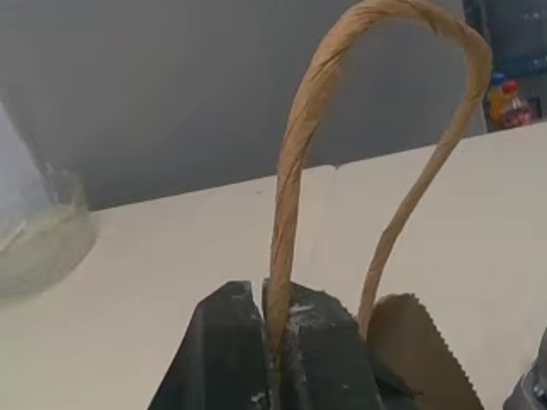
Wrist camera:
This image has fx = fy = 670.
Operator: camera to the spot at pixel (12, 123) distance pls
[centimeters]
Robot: 83.3
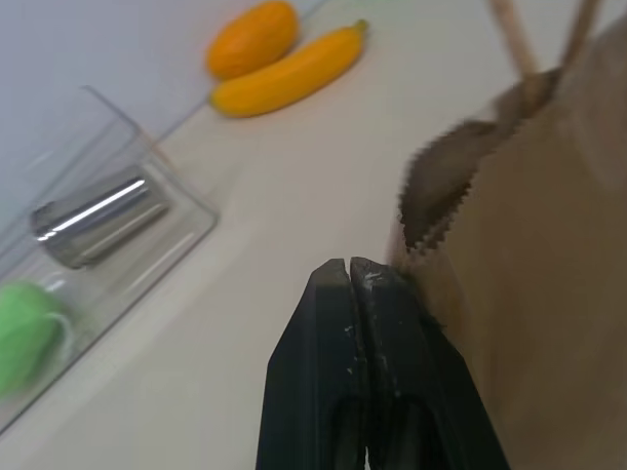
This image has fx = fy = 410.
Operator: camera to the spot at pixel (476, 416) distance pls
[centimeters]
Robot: 5.7
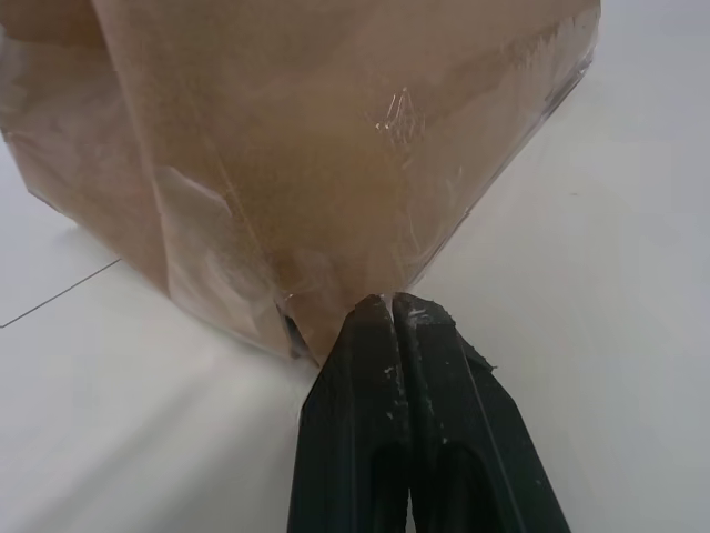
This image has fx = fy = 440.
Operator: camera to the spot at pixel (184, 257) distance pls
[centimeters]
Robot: 9.5
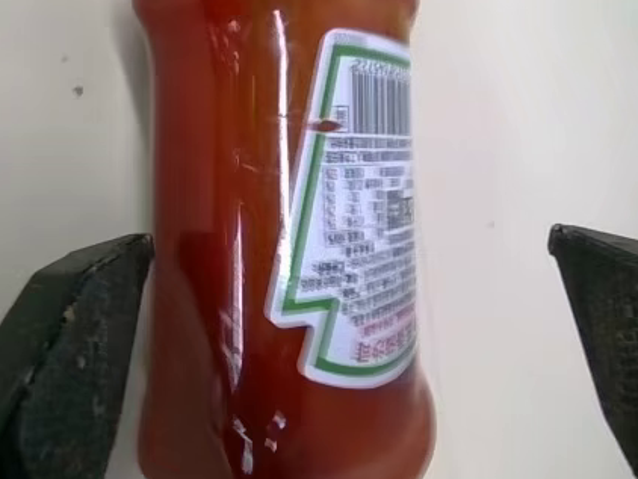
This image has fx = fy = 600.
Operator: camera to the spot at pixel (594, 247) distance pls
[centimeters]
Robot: 9.0
